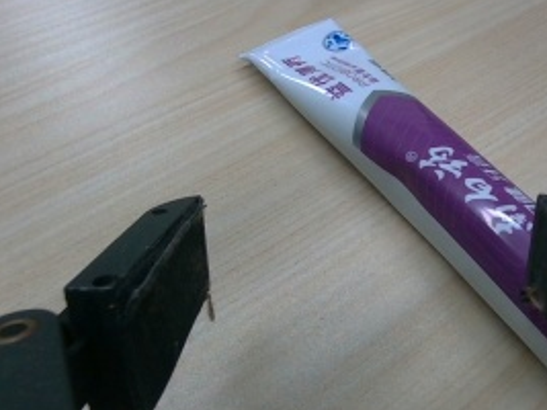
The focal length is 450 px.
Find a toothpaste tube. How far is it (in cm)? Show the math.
Location: (437, 181)
Endpoints: (452, 261), (522, 192)
Span in pixels = sqrt((522 - 452)^2 + (261 - 192)^2) = 98 px
Physical span ≈ 2.8 cm
Depth = focal length * physical span / span in pixels = 450 * 2.8 / 98 = 12.9 cm
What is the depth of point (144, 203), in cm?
15.0
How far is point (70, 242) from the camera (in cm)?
14.1
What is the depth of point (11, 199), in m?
0.150
